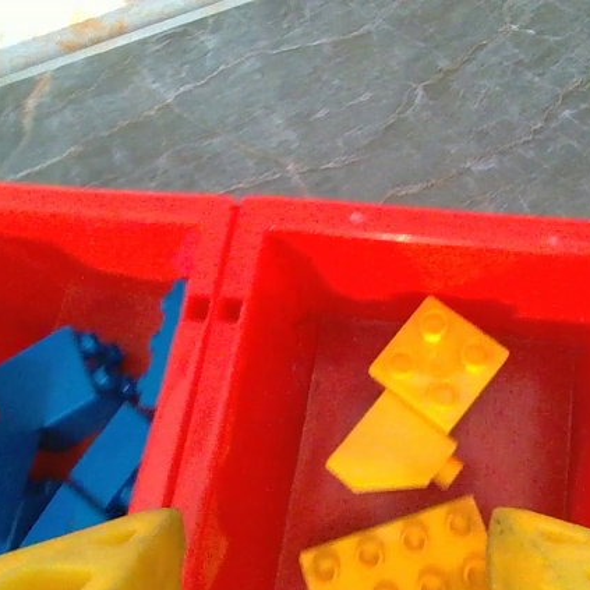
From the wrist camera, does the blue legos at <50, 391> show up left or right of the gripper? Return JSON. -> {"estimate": "left"}
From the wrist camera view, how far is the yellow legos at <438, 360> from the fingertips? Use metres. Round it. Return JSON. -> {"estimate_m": 0.09}
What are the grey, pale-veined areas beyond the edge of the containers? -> A stone-like surface
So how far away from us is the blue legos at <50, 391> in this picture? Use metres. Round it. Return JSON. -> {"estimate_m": 0.20}
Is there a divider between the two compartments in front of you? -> Yes, red plastic walls separate the two compartments.
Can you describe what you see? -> I see red plastic bins holding toy building blocks, sorted by colour, on a grey stone-like surface with pale veins, with my yellow gripper fingers at the bottom.
